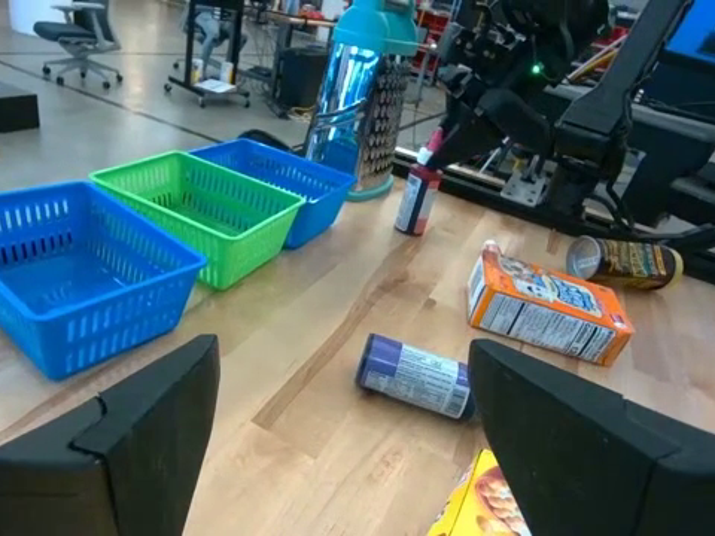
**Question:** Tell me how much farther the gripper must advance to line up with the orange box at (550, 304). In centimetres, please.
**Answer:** 30.2 centimetres from the fingertips.

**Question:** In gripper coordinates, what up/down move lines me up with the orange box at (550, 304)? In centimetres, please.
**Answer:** The up/down move of the end effector in its own frame that lines it up with the orange box at (550, 304) is 12.0 centimetres down.

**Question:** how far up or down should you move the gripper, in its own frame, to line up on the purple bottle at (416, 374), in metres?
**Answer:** For the arm to point straight at the purple bottle at (416, 374), its up/down shift in the gripper's frame is 0.127 metres down.

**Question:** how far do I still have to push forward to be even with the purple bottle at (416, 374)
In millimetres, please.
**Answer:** 197 millimetres.

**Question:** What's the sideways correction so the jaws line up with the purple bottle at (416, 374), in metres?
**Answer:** Roughly 0.069 metres to the right for the purple bottle at (416, 374).

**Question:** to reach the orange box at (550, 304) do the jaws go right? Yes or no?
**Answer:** Yes

